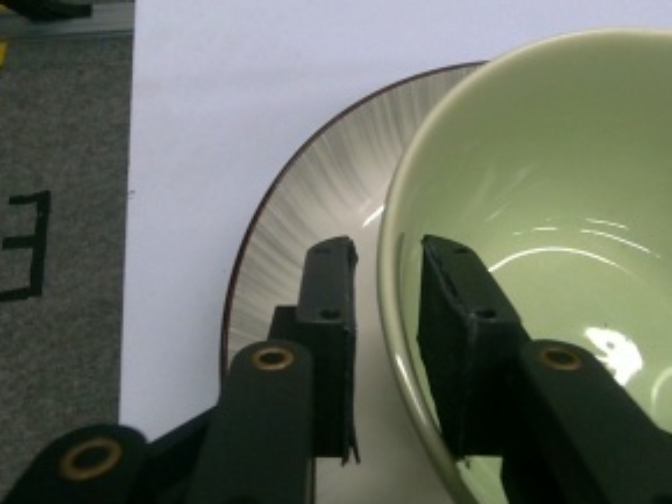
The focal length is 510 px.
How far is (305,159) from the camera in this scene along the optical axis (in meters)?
0.144

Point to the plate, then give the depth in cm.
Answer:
(308, 205), 14.7 cm

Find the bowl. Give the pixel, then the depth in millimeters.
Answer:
(610, 205), 130 millimeters

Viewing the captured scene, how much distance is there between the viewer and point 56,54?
1.027 meters

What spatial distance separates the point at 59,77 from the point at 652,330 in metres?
1.142

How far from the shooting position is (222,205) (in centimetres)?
17.3

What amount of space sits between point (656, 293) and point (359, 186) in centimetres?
8.7

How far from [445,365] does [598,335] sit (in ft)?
0.261

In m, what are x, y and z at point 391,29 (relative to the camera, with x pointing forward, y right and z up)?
(0.209, 0.023, 0.093)

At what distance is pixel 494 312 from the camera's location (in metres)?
0.073

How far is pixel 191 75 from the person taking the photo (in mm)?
195

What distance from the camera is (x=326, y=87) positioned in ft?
0.640

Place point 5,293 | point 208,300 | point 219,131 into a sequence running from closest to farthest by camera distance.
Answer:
point 208,300, point 219,131, point 5,293

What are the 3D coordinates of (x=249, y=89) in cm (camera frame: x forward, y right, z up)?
(19.3, -3.3, 6.2)

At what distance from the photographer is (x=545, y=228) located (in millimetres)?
144

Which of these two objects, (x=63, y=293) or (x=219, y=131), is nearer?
(x=219, y=131)

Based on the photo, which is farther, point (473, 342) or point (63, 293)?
point (63, 293)

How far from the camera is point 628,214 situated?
0.427 feet

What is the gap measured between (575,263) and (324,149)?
7.9 centimetres
